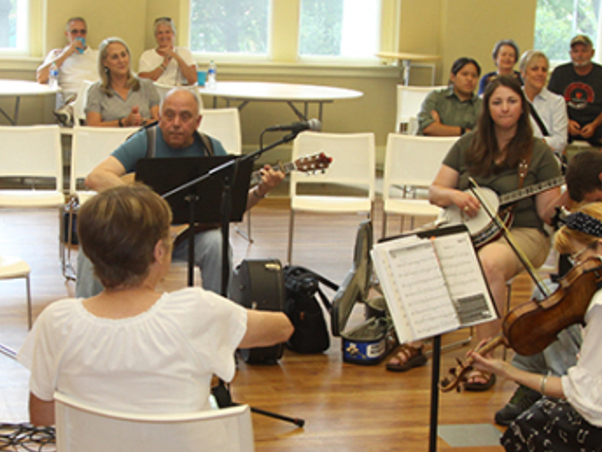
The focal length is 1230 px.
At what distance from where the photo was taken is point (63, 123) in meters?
9.72

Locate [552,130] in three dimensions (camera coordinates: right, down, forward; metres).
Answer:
(1.55, -0.59, 7.74)

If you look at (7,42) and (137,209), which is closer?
(137,209)

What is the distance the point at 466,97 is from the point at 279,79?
133 inches

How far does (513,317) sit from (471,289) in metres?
0.14

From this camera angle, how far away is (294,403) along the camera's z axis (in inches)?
197

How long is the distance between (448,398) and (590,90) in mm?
5739

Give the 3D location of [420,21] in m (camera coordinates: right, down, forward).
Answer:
(1.12, -1.91, 11.63)

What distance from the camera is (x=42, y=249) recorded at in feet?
25.2

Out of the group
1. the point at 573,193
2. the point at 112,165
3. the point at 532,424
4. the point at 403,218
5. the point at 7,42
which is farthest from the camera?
the point at 7,42

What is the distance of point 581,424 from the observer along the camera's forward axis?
328cm

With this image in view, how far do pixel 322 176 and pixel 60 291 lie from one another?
192 cm

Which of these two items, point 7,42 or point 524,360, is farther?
point 7,42

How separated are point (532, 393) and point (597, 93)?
5982mm

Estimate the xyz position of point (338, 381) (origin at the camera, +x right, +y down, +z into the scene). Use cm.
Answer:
(16, 67, 537)

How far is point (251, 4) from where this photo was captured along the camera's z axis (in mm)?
11519

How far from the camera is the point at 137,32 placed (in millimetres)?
10803

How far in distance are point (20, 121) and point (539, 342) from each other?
7942mm

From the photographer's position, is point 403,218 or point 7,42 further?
point 7,42

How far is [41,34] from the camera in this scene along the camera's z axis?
10.9m

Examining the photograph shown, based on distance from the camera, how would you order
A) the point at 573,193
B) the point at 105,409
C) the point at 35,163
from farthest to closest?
the point at 35,163 → the point at 573,193 → the point at 105,409

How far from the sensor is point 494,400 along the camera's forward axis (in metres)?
5.22

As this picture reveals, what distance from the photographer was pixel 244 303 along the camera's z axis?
5.43 m
